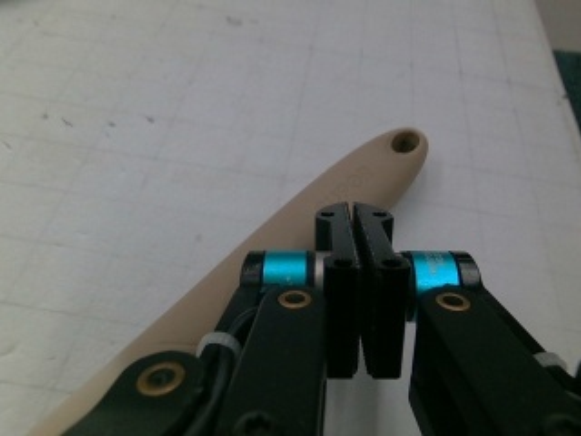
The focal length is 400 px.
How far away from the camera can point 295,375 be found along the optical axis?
2.03 inches

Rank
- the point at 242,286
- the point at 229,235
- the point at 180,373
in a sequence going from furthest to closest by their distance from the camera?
the point at 229,235, the point at 242,286, the point at 180,373

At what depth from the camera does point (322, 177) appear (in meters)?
0.121

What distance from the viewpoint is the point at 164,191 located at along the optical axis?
0.457 ft

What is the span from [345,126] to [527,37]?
0.423 ft

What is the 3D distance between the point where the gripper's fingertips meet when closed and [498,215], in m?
0.068

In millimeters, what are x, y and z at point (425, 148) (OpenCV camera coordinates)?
(47, -24, 133)

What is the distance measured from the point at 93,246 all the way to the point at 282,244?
0.214 feet

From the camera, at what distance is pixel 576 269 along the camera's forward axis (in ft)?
0.428

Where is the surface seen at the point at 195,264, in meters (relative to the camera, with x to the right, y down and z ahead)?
(-0.030, 0.014, 0.125)

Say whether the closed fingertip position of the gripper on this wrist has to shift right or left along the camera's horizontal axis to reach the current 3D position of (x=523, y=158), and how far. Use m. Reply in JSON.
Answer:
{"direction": "right", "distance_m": 0.080}

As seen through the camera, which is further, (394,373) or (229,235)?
(229,235)

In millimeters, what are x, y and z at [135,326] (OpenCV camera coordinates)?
(-44, 31, 114)

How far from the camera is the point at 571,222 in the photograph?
0.141 metres

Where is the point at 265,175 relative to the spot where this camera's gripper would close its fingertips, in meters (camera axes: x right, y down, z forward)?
(-0.025, -0.023, 0.032)

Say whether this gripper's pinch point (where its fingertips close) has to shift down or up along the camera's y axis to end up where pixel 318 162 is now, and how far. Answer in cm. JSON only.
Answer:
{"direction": "up", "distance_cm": 2.9}

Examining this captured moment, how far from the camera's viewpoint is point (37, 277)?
0.121m

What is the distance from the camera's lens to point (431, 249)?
13.2cm

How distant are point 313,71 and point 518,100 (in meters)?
0.096

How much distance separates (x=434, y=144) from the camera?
158 millimetres

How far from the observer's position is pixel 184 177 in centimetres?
14.3

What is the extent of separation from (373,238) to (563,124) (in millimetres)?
145

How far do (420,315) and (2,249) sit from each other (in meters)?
0.125

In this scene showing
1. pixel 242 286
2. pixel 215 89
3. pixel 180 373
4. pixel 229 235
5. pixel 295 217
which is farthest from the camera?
pixel 215 89

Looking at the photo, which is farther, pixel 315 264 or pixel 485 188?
pixel 485 188

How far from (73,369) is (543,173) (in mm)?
176

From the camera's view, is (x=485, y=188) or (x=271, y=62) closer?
(x=485, y=188)
